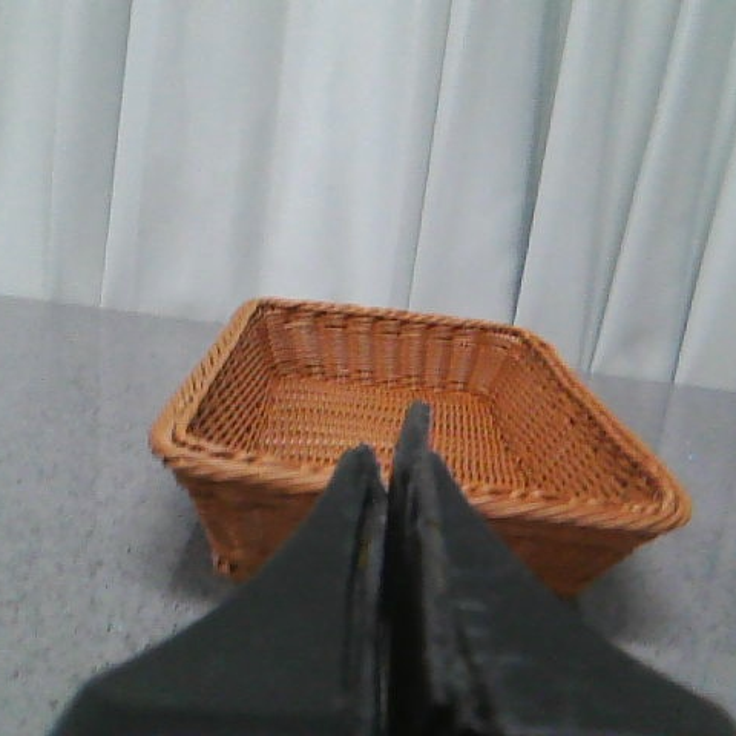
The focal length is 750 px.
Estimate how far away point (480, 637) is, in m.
0.068
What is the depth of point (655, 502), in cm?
34.0
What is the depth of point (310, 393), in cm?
58.1
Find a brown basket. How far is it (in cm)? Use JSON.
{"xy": [299, 382], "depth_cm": 60.5}
